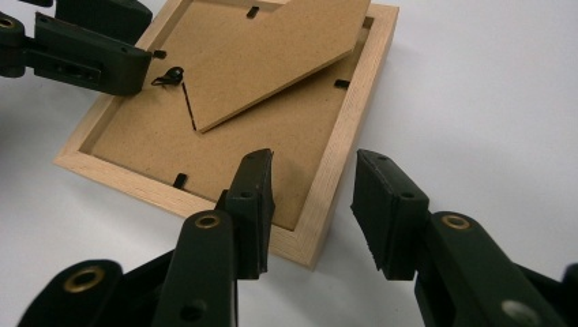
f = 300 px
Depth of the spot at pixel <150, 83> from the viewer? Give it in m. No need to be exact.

about 0.14m

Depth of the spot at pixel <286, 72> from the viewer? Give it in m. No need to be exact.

about 0.12m

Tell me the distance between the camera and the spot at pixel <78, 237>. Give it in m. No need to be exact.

about 0.14m

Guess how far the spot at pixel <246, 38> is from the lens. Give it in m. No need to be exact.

about 0.13m

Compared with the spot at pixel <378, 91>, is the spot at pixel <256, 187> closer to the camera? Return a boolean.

true

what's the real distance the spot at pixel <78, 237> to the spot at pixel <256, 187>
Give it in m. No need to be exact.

about 0.12m

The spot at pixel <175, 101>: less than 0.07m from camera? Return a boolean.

false

